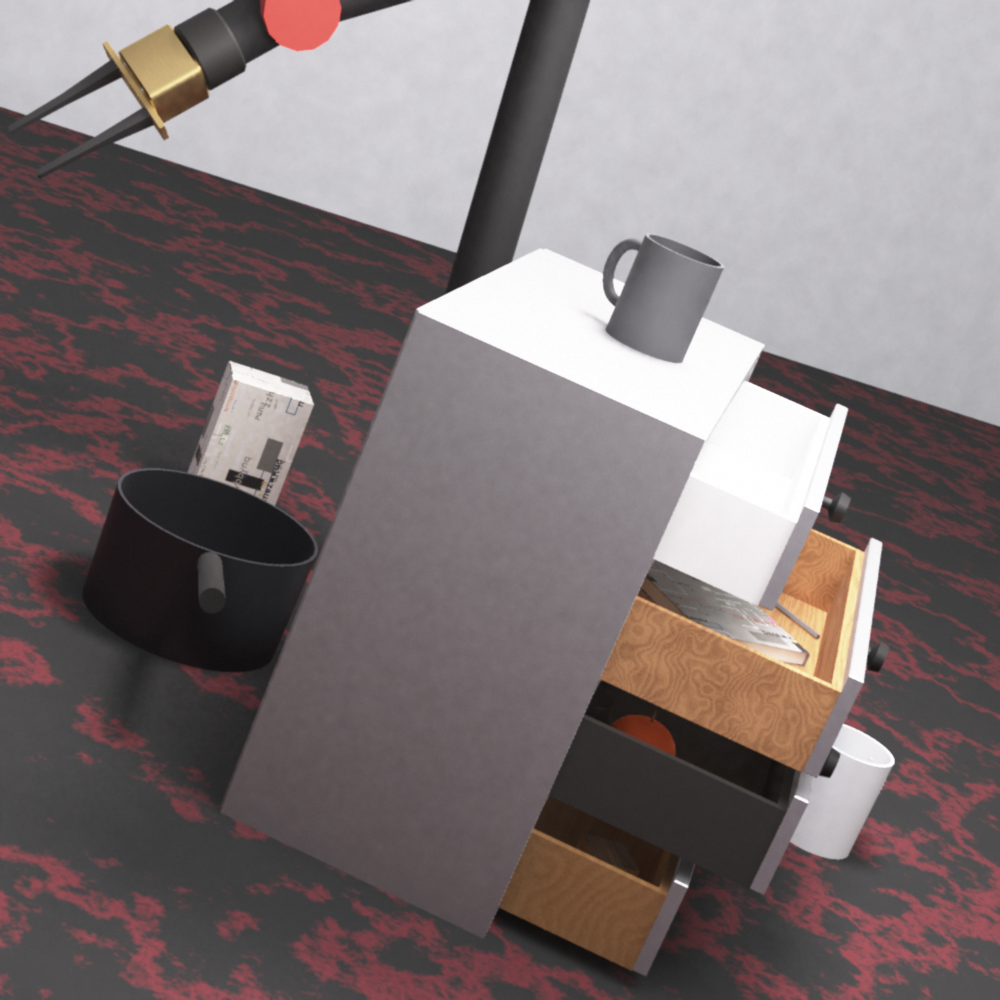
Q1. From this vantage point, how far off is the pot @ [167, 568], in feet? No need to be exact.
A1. 6 feet

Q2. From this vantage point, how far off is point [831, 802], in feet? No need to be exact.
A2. 7 feet

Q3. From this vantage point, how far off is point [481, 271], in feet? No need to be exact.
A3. 7 feet

